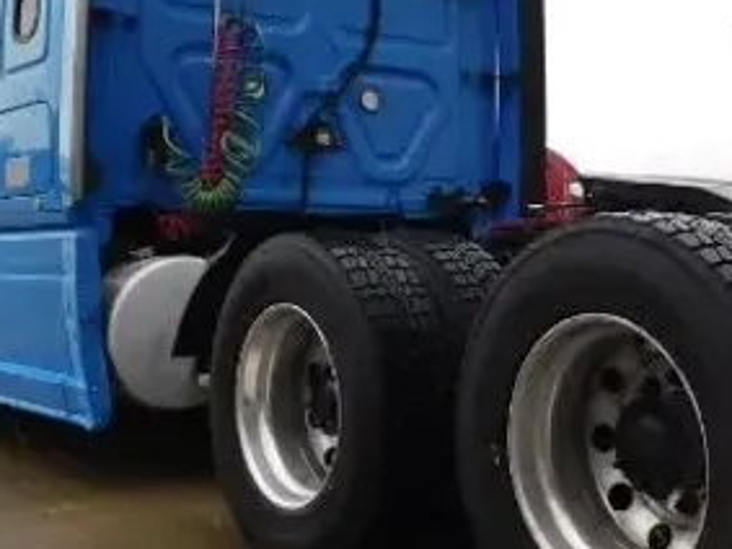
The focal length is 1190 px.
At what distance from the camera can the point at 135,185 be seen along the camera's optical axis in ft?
15.7

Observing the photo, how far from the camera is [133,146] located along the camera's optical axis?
4.78m

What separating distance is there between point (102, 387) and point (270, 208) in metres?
0.97

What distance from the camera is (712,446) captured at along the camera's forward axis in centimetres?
227

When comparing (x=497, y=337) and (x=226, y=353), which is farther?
(x=226, y=353)

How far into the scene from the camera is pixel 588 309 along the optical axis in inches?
100

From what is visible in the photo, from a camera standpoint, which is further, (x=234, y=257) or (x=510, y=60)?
(x=510, y=60)

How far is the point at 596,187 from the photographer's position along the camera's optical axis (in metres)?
3.53

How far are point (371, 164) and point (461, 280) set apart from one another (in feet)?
5.78

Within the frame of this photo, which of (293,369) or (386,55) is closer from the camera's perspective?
(293,369)

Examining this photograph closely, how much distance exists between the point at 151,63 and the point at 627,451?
2834 mm

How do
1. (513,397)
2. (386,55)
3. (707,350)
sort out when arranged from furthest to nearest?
(386,55)
(513,397)
(707,350)

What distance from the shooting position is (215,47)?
4731 mm

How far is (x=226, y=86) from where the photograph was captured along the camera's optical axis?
4699 mm

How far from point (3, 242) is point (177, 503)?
1325 mm

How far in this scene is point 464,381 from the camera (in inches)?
114

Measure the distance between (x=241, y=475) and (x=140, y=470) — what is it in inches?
73.3

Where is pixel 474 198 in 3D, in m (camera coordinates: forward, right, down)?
(5.46, 0.50, -0.35)

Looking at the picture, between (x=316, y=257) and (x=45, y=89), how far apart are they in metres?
1.76

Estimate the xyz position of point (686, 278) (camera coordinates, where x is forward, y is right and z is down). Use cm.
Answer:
(233, 64, 1)

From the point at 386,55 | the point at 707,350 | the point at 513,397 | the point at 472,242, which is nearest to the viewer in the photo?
the point at 707,350

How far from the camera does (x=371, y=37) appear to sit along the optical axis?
5.13 metres

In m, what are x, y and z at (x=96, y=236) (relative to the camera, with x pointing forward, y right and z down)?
(4.61, -0.97, -0.15)
